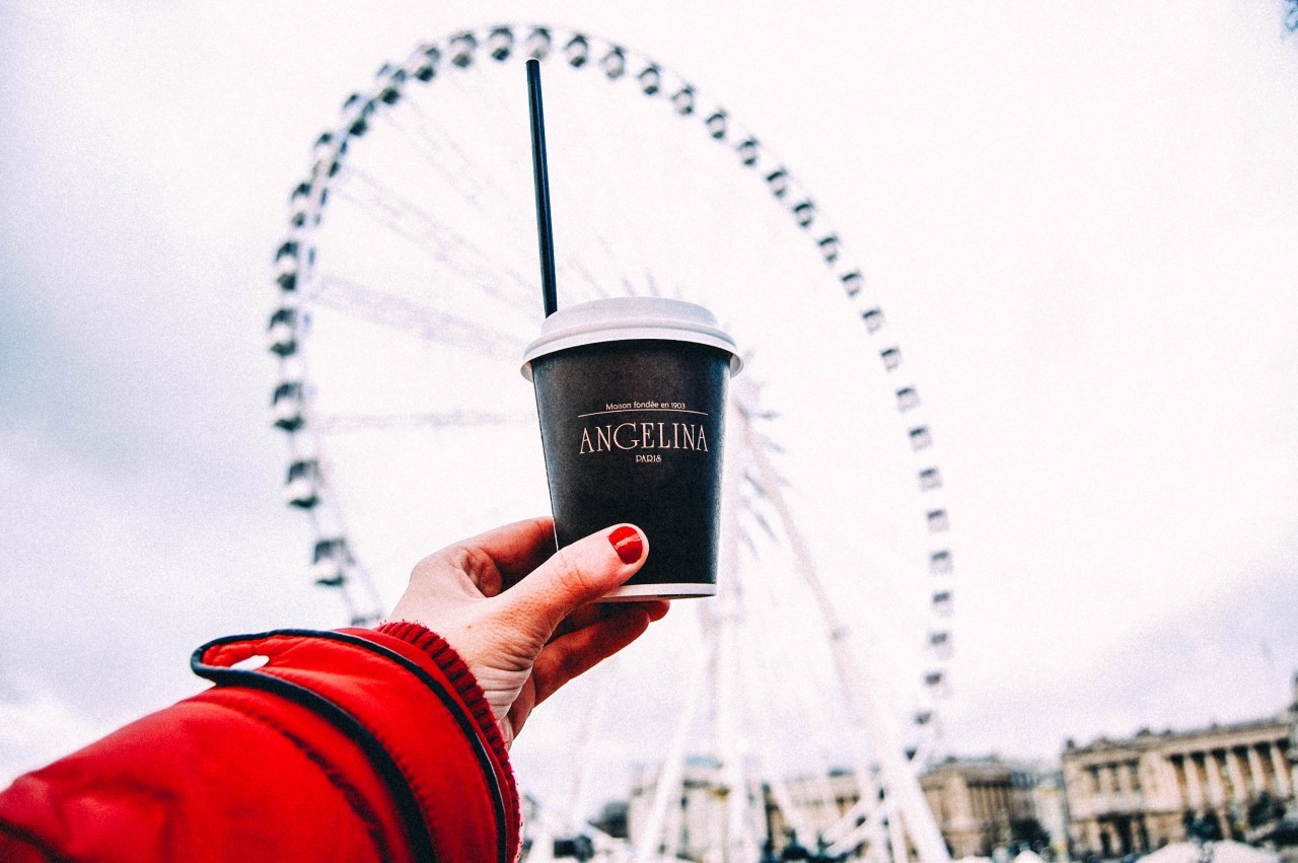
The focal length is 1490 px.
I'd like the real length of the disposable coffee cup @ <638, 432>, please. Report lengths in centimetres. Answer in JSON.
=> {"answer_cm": 10.5}
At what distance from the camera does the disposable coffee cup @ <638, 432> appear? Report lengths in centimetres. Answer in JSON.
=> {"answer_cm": 50.8}
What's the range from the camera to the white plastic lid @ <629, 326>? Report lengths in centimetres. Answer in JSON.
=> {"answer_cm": 51.9}
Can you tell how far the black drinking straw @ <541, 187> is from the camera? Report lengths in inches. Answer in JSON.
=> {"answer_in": 22.9}
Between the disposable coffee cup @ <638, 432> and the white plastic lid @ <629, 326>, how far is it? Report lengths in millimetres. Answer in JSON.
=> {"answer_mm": 39}
